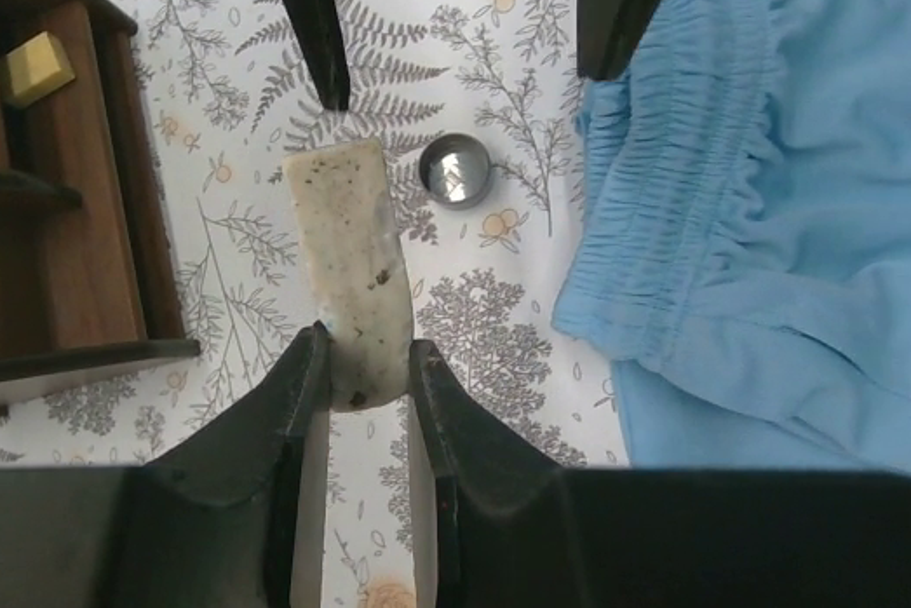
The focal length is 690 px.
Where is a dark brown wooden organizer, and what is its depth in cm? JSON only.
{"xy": [7, 227], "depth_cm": 30.2}
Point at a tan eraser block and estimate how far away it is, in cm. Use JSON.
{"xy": [33, 70], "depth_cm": 31.4}
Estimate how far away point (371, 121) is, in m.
0.331
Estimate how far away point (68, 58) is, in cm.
32.6
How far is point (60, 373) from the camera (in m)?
0.270
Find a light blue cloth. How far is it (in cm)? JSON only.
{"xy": [758, 279], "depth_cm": 23.7}
